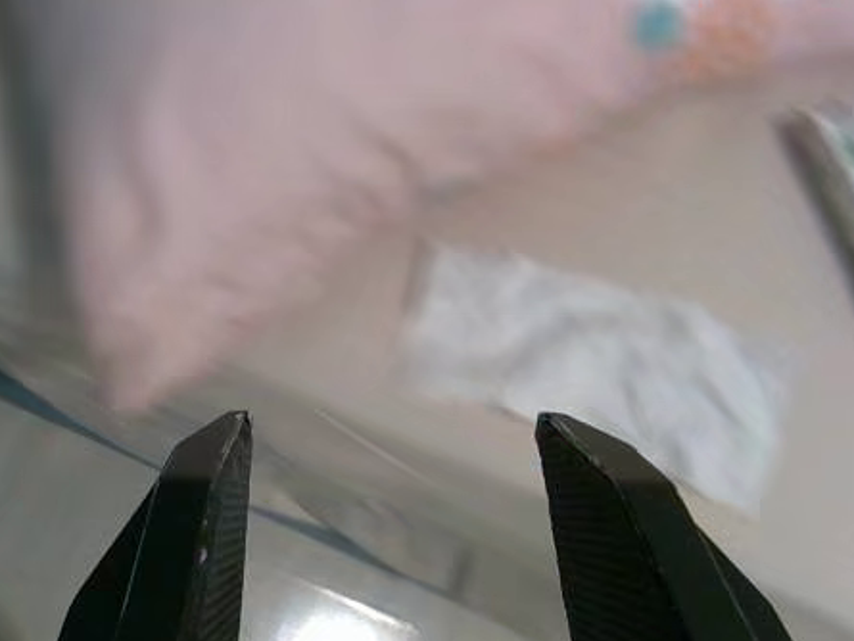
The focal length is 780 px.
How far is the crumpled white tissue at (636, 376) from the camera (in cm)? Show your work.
Actual span ≈ 20.1 cm
Opposite edges: (410, 294), (781, 430)
Apparent span = √((781 − 410)² + (430 − 294)²) = 395 px
Distance from the camera = focal length × actual span / apparent span = 780 × 20.1 / 395 = 39.7 cm
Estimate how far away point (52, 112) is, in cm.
31.4
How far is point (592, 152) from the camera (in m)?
0.429
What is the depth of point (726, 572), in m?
0.076
